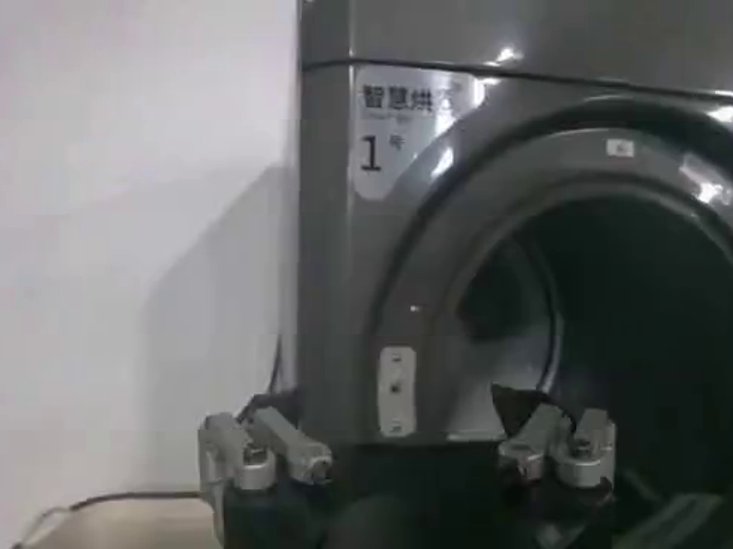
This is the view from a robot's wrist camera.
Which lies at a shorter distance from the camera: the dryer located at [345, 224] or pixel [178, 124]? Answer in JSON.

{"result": "dryer located at [345, 224]"}

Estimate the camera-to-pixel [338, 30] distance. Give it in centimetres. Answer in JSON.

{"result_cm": 47.0}

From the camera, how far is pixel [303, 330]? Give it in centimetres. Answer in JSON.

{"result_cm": 47.6}

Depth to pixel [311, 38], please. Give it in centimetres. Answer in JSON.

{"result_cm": 48.6}

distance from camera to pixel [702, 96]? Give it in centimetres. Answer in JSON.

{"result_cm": 50.8}

